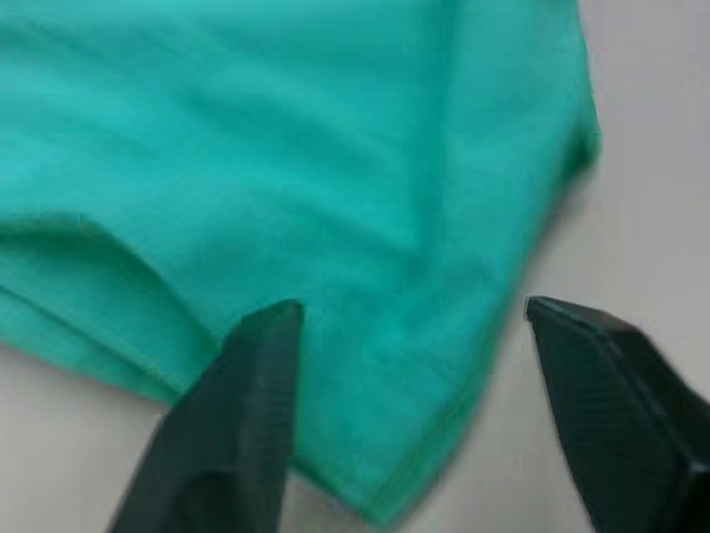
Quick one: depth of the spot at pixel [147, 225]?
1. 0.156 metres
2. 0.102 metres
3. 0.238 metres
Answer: 2
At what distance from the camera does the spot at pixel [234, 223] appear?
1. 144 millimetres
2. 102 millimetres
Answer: 2
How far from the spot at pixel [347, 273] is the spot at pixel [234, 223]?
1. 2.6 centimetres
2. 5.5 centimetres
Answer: 1
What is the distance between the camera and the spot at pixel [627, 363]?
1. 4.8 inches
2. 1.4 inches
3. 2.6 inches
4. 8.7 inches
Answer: 3
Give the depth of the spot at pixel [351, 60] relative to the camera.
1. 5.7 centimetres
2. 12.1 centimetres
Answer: 2
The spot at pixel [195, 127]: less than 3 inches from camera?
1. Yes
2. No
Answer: 2
